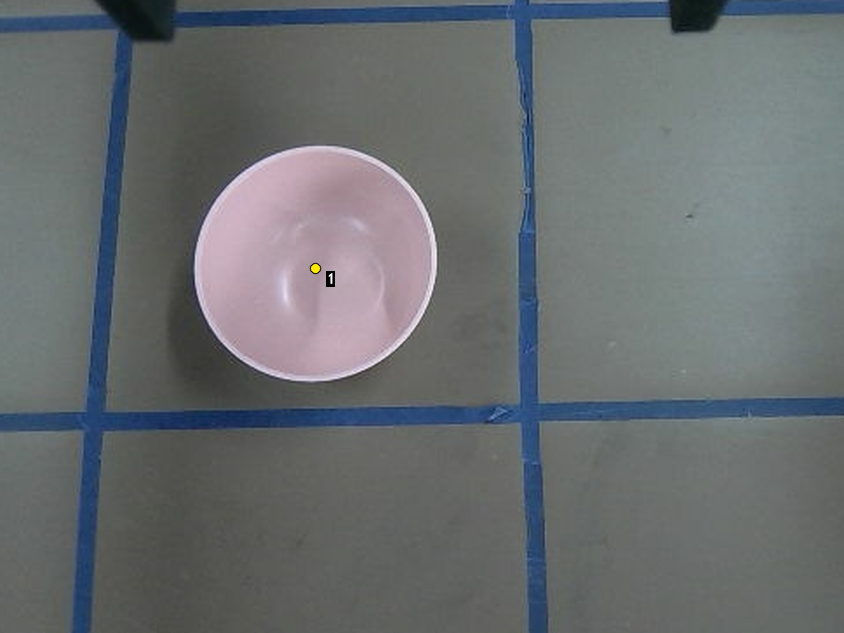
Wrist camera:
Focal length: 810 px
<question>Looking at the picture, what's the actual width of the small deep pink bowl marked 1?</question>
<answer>around 118 mm</answer>
